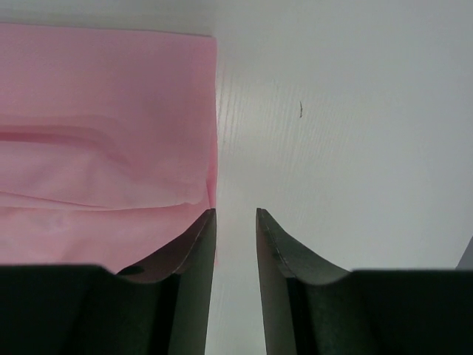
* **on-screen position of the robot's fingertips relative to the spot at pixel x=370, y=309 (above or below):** above
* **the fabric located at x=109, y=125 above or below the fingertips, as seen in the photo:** above
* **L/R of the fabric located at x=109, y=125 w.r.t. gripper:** left
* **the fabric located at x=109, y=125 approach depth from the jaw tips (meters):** 0.080
